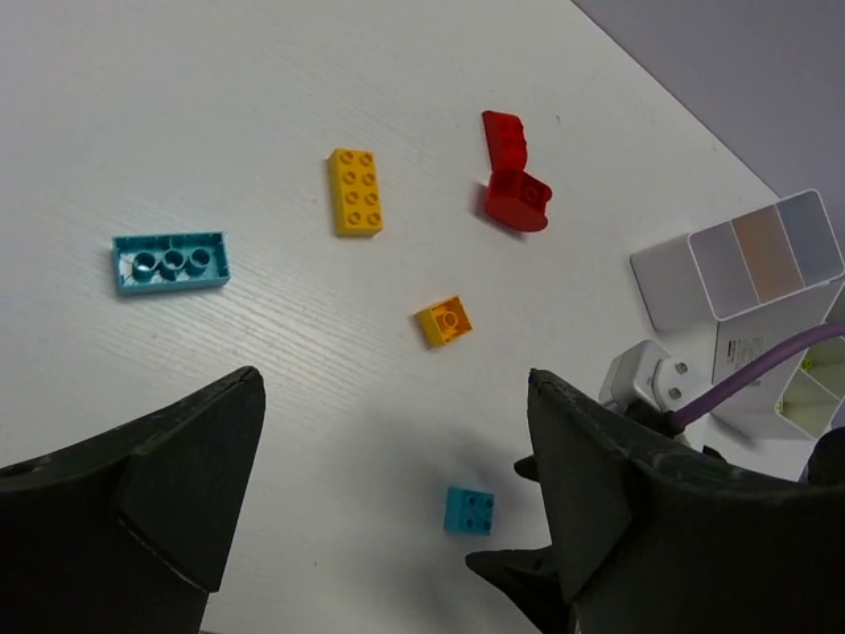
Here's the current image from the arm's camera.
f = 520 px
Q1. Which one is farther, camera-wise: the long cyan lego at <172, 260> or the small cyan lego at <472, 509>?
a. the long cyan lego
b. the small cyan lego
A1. b

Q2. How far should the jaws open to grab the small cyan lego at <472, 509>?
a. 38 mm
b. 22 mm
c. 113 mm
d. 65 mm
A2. a

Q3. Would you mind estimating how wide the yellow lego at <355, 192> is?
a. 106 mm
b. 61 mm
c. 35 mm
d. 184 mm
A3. c

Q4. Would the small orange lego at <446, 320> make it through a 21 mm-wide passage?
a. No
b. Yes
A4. a

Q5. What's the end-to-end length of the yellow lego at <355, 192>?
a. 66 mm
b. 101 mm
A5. a

